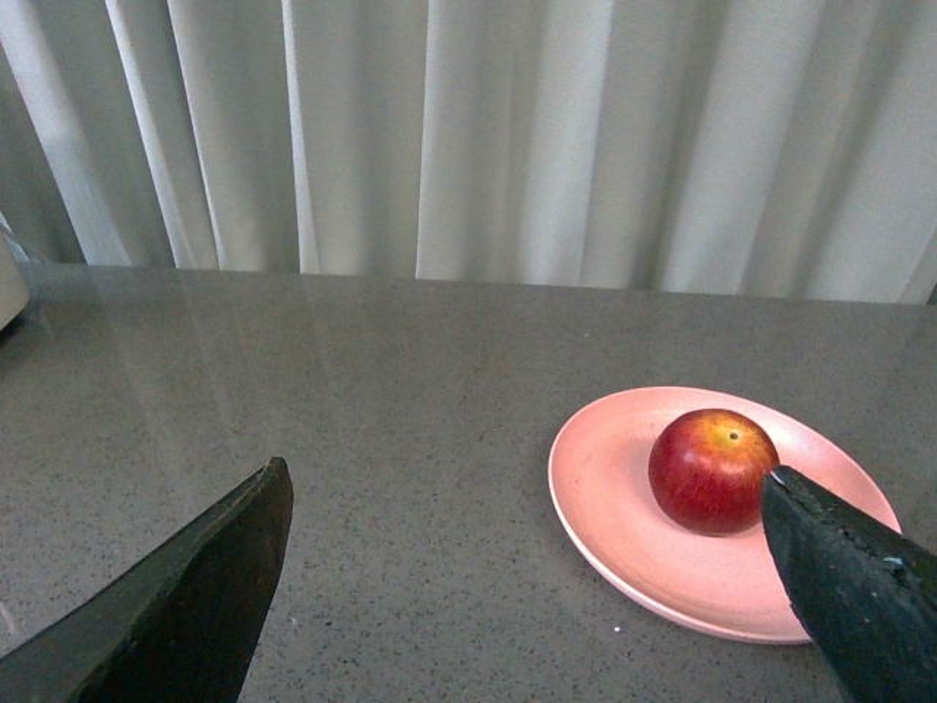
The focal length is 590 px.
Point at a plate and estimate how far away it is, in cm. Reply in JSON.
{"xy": [615, 513], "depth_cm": 40.4}
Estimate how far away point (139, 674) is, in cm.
6.3
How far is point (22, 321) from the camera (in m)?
0.660
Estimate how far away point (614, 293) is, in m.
0.718
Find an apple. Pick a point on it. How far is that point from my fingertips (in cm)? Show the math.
Where the fingertips would meet: at (518, 483), depth ≈ 10.2 cm
Apple: at (710, 467), depth ≈ 35.5 cm
Ahead = object depth − fingertip depth = 35.5 − 10.2 = 25.3 cm
Right of the fingertips ≈ 13.9 cm
Down from the fingertips ≈ 4.4 cm
Straight-line distance = √(ahead² + right² + down²) = √(25.3² + 13.9² + 4.4²) = 29.2 cm
